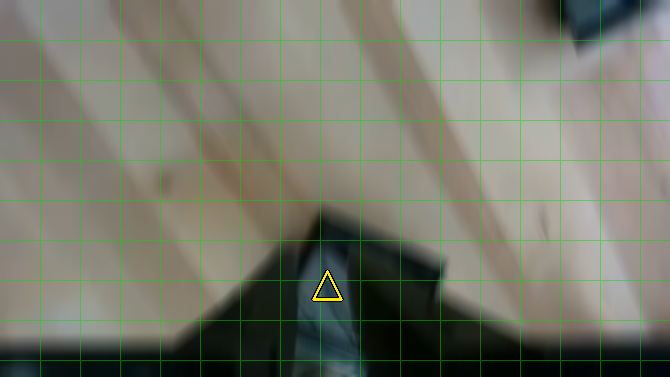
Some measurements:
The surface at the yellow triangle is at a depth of 17.0 cm.
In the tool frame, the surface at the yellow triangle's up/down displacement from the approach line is 3.8 cm down.
